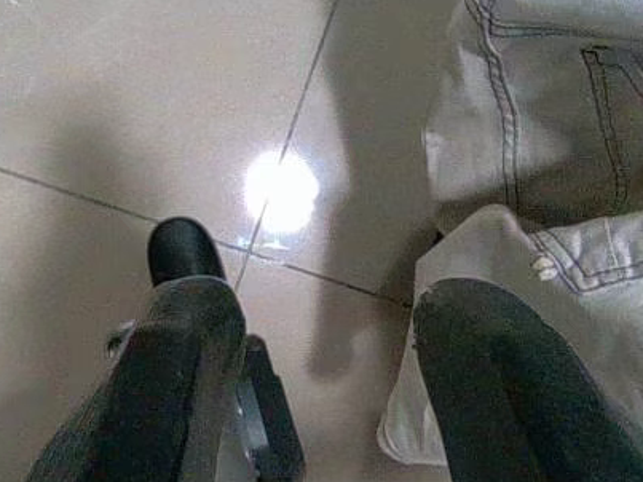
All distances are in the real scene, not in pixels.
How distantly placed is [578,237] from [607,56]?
107mm

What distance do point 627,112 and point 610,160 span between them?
0.03 meters

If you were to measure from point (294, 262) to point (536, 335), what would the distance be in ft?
1.88

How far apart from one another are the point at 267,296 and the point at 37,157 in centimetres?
26.0

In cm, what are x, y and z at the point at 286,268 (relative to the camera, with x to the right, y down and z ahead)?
(-3.7, 2.8, 65.1)

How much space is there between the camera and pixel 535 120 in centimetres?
40.2

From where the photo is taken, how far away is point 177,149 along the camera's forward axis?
0.62 m

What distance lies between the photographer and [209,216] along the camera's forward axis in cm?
63.3

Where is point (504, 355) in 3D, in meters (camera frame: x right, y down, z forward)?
(0.021, 0.013, 0.077)

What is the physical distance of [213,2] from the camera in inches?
23.85

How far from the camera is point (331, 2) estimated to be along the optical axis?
624 millimetres

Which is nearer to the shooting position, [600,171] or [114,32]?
[600,171]

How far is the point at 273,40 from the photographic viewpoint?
24.39 inches

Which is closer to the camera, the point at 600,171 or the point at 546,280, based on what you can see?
the point at 546,280

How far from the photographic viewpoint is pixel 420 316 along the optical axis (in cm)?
10.8

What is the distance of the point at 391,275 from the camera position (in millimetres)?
665

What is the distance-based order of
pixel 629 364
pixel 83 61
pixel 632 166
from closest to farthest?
pixel 629 364 < pixel 632 166 < pixel 83 61
